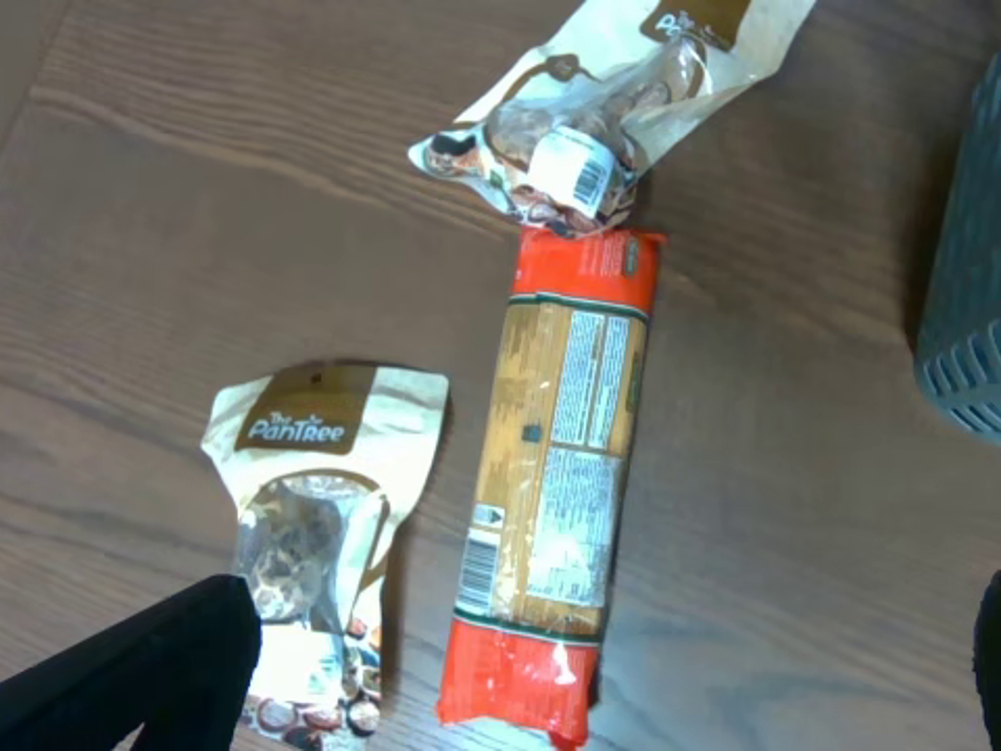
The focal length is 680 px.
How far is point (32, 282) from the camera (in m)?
0.462
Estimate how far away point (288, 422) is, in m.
0.387
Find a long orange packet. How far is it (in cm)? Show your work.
Pixel: (526, 626)
Endpoints: (480, 471), (620, 492)
Size in pixels = sqrt((620 - 480)**2 + (492 - 471)**2) = 142 px
True size ~ 8.0 cm
Depth = focal length * true size / size in pixels = 680 * 8.0 / 142 = 38.3 cm
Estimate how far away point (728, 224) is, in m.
0.421
